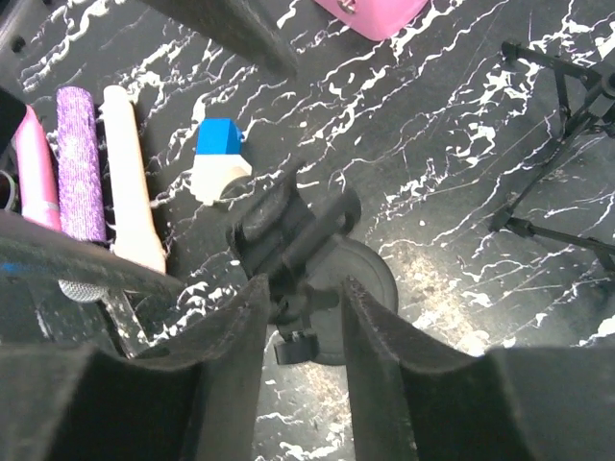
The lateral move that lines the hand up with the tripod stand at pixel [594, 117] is 20 centimetres right.
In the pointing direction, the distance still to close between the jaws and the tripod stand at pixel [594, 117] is 15 centimetres.
